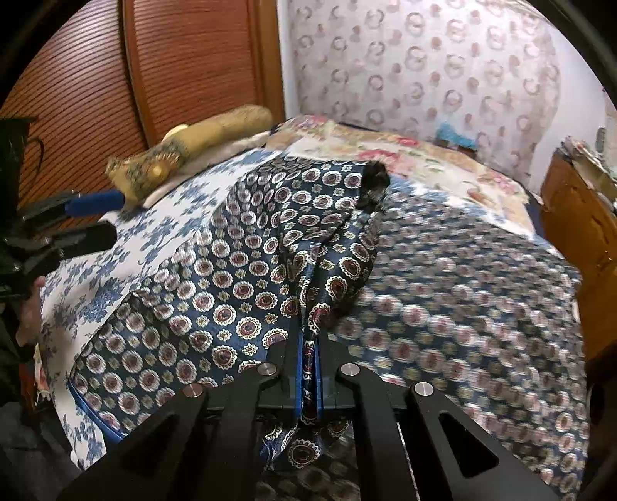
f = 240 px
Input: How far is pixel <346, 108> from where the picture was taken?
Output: Around 5.8 ft.
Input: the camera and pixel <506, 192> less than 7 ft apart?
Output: Yep.
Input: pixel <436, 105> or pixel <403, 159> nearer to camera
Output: Pixel <403, 159>.
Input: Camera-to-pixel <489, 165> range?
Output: Around 4.6 ft.
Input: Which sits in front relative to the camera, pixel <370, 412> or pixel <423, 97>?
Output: Pixel <370, 412>.
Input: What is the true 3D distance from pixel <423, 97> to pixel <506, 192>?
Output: Around 3.4 ft.
